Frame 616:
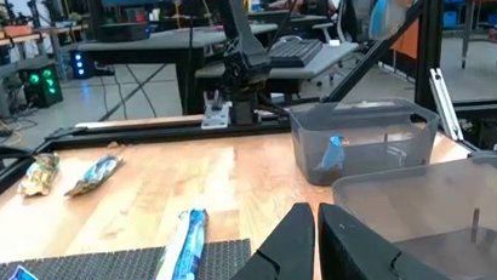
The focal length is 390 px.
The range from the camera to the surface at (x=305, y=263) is 7 centimetres.
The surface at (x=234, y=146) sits 70 centimetres from the camera.
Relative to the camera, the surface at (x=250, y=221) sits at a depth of 46 centimetres.
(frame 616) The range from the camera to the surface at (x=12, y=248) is 45 centimetres.
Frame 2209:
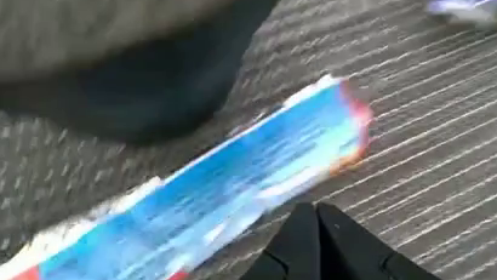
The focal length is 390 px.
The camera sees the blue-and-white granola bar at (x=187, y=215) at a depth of 14 centimetres.
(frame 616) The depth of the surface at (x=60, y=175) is 64 centimetres.
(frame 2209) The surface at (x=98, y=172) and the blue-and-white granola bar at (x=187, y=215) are 4 centimetres apart.
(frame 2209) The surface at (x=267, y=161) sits 14 centimetres from the camera.
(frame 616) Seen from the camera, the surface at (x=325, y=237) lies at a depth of 9 centimetres.
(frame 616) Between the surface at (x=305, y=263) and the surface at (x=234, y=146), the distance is 63 centimetres.
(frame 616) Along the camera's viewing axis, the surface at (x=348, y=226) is 9 centimetres out.
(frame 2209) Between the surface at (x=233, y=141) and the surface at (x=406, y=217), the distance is 8 centimetres.
